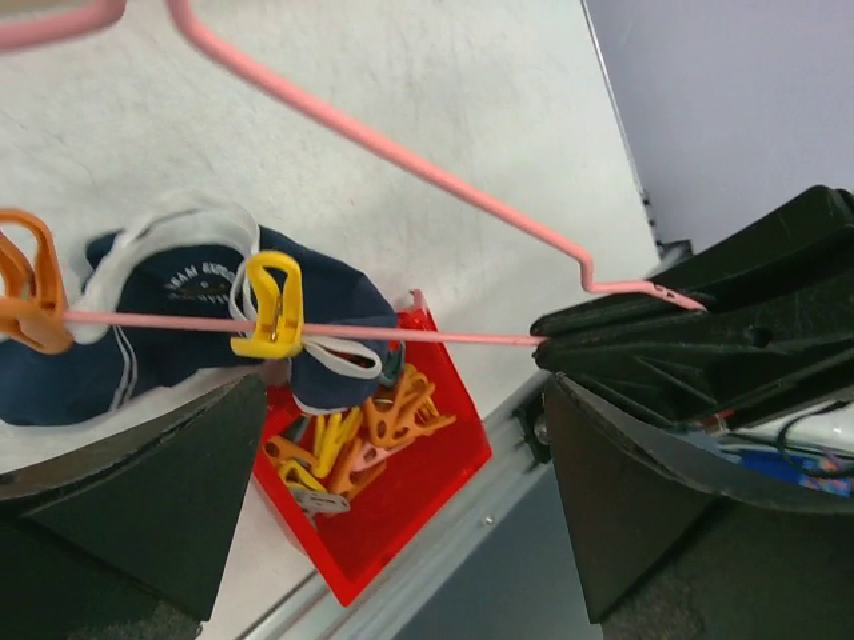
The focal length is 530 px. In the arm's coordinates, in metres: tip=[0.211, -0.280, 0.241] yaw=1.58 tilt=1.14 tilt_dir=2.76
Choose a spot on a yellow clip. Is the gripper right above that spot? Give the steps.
Yellow clip: pixel (336, 430)
Going straight down, the gripper lands at: (189, 382)
Gap right in the picture ≈ 0.088 m
Gap up in the picture ≈ -0.031 m
Picture right, in the arm's axes = (cos(yaw), sin(yaw)) = (cos(1.58), sin(1.58)) = (-0.009, 1.000)
Picture up, in the arm's axes = (-sin(yaw), cos(yaw)) = (-1.000, -0.009)
Move = gap right × picture right + gap up × picture up = 0.088 × (-0.009, 1.000) + (-0.031) × (-1.000, -0.009) = (0.030, 0.088) m
Goal = tip + move = (0.211, -0.280) + (0.030, 0.088) = (0.241, -0.192) m
Distance to move = √(0.030² + 0.088²) = 0.093 m
Lined up (within 0.02 m)? 0.093 ≥ 0.02, so no
